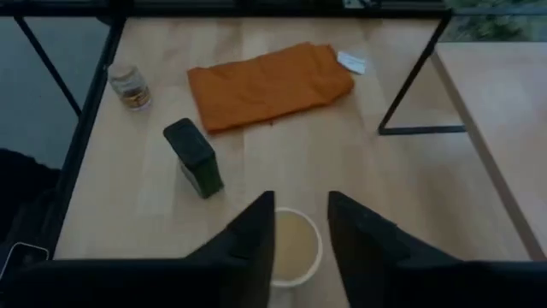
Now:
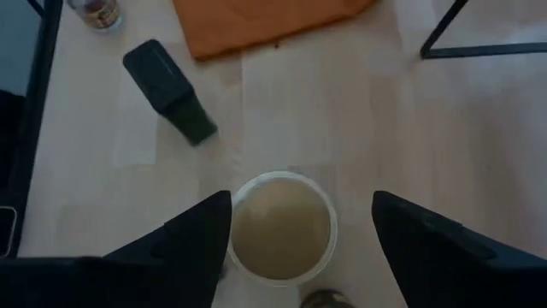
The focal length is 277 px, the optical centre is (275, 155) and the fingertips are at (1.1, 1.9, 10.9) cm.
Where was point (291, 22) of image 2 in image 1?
[284, 107]
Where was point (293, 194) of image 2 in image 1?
[291, 222]
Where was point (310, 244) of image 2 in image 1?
[304, 256]
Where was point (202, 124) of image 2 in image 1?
[216, 179]
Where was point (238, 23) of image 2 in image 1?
[243, 107]
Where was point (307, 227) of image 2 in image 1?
[301, 244]
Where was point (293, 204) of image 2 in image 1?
[291, 229]
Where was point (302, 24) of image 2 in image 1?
[292, 108]
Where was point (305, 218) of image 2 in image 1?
[299, 239]
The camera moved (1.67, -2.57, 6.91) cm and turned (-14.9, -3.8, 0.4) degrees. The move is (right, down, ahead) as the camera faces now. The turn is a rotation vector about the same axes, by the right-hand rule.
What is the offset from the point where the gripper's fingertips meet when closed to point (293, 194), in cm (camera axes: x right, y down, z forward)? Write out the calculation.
Same point in image 1: (291, 222)
Lens distortion: small
Corrected for the turn = (291, 222) rotated by (14.9, 3.8, -0.4) degrees = (309, 149)
Parallax in y = 149 - 194 = -45 px
Pixels from centre = 149 - 155 = -6 px
Depth = (focal length * move down - pixels from centre * move ahead) / parallax = (277 * (-2.57) - (-6) * 6.91) / (-45) = (-711.89 - (-41.46)) / (-45) = -670.43 / (-45) = 14.9 cm
Right of the camera = (x - centre x) * depth / focal length = (293 - 275) * 14.9 / 277 = 1.0 cm
Down from the camera = (y - centre y) * depth / focal length = (194 - 155) * 14.9 / 277 = 2.1 cm
From the fingertips = (right, down, depth) - fingertips = (1.0, 2.1, 14.9) - (1.1, 1.9, 10.9) = (-0.1, 0.2, 4.0) cm
Would closing now pinch that exact spot? no
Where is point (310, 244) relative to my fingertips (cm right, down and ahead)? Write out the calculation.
Same point in image 1: (304, 256)
Lens distortion: small
Corrected for the turn = (304, 256) rotated by (14.9, 3.8, -0.4) degrees = (321, 180)
Parallax in y = 180 - 244 = -64 px
Pixels from centre = 180 - 155 = 25 px
Depth = (focal length * move down - pixels from centre * move ahead) / parallax = (277 * (-2.57) - 25 * 6.91) / (-64) = (-711.89 - 172.75) / (-64) = -884.64 / (-64) = 13.8 cm
Right of the camera = (x - centre x) * depth / focal length = (310 - 275) * 13.8 / 277 = 1.7 cm
Down from the camera = (y - centre y) * depth / focal length = (244 - 155) * 13.8 / 277 = 4.4 cm
From the fingertips = (right, down, depth) - fingertips = (1.7, 4.4, 13.8) - (1.1, 1.9, 10.9) = (0.6, 2.5, 2.9) cm
Would closing now pinch that exact spot? no
